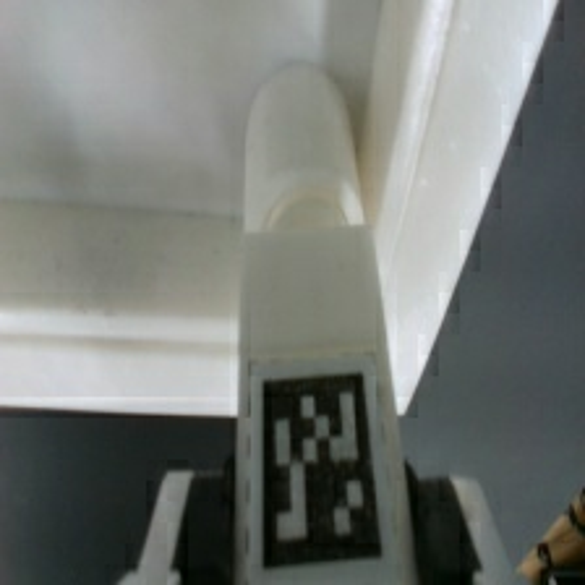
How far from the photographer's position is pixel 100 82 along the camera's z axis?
11.9 cm

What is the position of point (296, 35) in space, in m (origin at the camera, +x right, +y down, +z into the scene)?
(0.000, -0.040, 0.115)

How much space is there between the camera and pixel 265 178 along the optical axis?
0.11 metres

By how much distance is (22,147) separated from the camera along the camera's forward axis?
0.13 meters

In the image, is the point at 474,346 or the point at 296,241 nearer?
the point at 296,241

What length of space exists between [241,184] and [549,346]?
0.477ft

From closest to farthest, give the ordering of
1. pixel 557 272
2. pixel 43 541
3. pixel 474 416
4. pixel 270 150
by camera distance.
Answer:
pixel 270 150 < pixel 557 272 < pixel 474 416 < pixel 43 541

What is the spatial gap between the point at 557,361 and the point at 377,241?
0.425 ft

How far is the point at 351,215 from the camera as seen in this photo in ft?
0.35

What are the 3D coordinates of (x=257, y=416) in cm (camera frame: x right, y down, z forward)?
(-0.7, 1.3, 7.2)

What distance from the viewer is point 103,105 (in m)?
0.12

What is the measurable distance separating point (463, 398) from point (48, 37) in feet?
0.61

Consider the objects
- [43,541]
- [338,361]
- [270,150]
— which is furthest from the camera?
[43,541]

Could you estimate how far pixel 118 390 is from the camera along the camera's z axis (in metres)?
0.14

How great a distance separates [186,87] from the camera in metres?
0.12

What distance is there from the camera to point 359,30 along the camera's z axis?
0.12m

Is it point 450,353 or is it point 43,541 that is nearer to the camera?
point 450,353

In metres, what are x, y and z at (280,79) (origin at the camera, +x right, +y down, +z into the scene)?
(-0.005, -0.034, 0.119)

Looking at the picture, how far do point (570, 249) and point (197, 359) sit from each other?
142 millimetres

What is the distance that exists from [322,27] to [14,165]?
0.10 metres

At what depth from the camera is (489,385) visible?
0.20m

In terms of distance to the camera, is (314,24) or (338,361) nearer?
(338,361)

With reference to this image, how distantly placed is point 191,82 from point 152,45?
0.01 m
